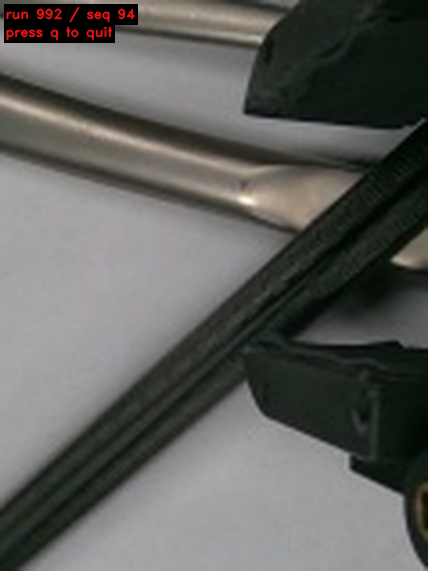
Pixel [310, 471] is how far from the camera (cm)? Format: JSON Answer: {"estimate_cm": 11.1}
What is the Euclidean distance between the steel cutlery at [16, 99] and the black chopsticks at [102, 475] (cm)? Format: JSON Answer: {"estimate_cm": 6.1}
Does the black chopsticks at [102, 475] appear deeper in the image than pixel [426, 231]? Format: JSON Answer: {"estimate": true}
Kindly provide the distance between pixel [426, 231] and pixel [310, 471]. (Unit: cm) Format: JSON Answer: {"estimate_cm": 3.8}
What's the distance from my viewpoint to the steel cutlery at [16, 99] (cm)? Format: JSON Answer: {"estimate_cm": 12.6}
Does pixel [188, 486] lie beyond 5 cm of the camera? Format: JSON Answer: {"estimate": true}
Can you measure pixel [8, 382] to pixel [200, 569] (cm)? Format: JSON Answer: {"estimate_cm": 4.3}
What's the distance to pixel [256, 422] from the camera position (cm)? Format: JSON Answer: {"estimate_cm": 11.4}
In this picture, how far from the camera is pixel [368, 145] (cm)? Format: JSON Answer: {"estimate_cm": 11.0}
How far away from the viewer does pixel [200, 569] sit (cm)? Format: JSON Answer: {"estimate_cm": 11.6}
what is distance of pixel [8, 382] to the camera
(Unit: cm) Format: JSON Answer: {"estimate_cm": 13.0}
